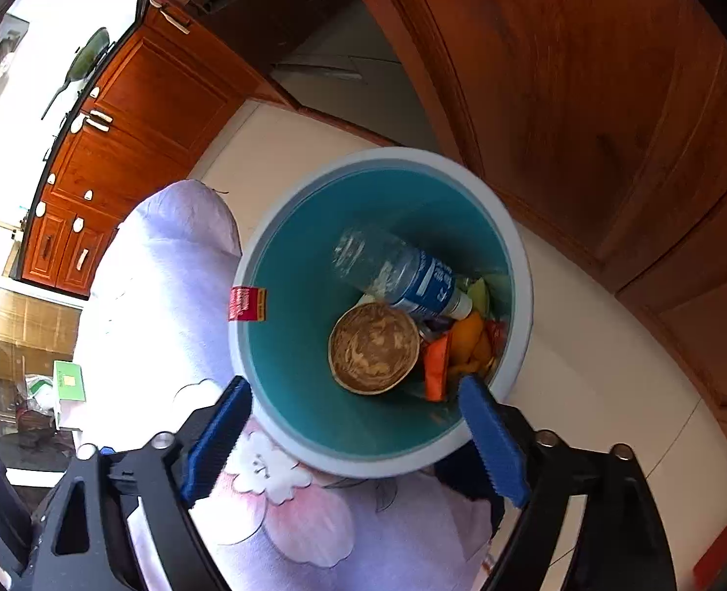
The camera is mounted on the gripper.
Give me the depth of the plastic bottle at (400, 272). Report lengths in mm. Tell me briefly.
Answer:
Close to 275 mm.
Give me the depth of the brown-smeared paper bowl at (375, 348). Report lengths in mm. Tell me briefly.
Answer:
Close to 345 mm.
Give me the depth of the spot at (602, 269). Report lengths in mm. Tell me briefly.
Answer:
Close to 363 mm.
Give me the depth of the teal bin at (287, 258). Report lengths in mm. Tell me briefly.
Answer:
Close to 282 mm.
